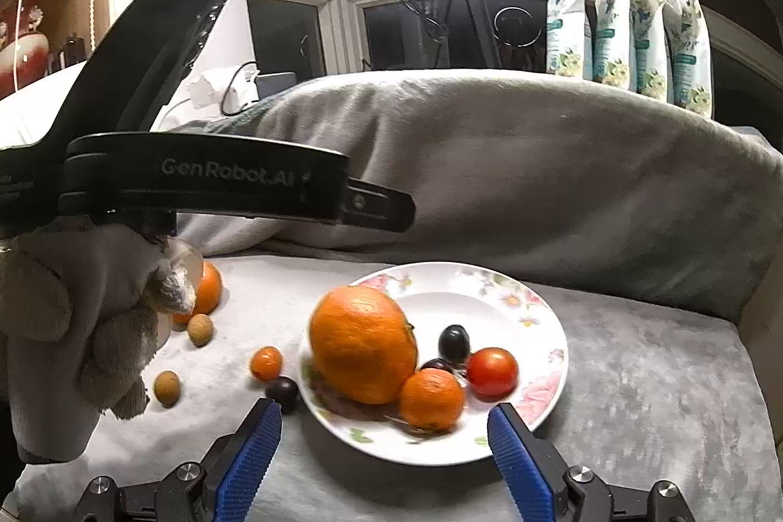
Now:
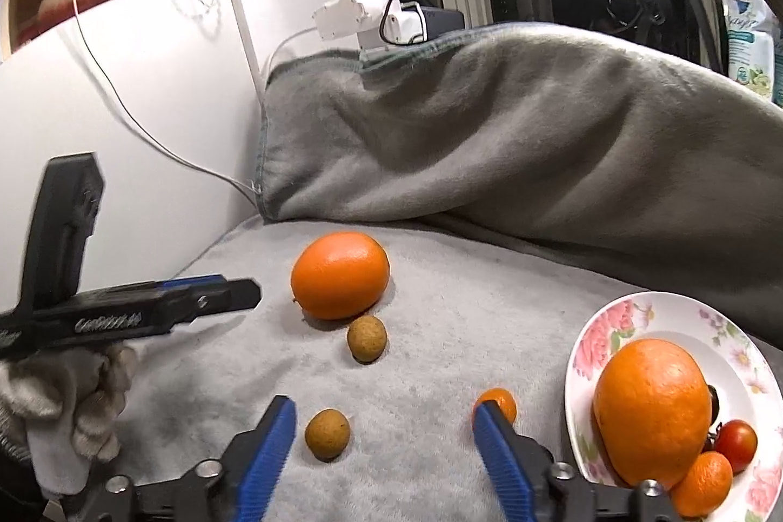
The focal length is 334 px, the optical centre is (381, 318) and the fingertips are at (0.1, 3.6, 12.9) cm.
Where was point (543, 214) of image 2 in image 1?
[335, 226]
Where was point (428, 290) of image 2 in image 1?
[250, 295]
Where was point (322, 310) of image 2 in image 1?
[175, 316]
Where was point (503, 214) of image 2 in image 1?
[312, 233]
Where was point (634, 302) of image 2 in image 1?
[389, 274]
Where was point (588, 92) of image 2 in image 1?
[345, 125]
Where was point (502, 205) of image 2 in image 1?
[310, 226]
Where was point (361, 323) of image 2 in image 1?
[194, 319]
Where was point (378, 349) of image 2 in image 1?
[205, 335]
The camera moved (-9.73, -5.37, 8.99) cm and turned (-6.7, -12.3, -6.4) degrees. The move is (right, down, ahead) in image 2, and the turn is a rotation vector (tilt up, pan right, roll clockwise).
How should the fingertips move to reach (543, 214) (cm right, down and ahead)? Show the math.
In image 1: (335, 226)
Lens distortion: too large to triangulate
Depth by eye ≈ 24.5 cm
Right of the camera ≈ 13.5 cm
Down from the camera ≈ -8.7 cm
From the fingertips = (right, down, depth) − fingertips = (13.5, -8.7, 24.5) − (0.1, 3.6, 12.9) = (13.4, -12.3, 11.6) cm
Between the fingers? no
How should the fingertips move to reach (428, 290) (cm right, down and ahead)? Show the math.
In image 1: (250, 295)
Lens distortion: too large to triangulate
Depth by eye ≈ 26.1 cm
Right of the camera = (x − centre x) × depth / focal length = (428 − 381) × 26.1 / 334 = 3.7 cm
Down from the camera = (y − centre y) × depth / focal length = (290 − 318) × 26.1 / 334 = -2.2 cm
From the fingertips = (right, down, depth) − fingertips = (3.7, -2.2, 26.1) − (0.1, 3.6, 12.9) = (3.6, -5.8, 13.2) cm
Between the fingers? no
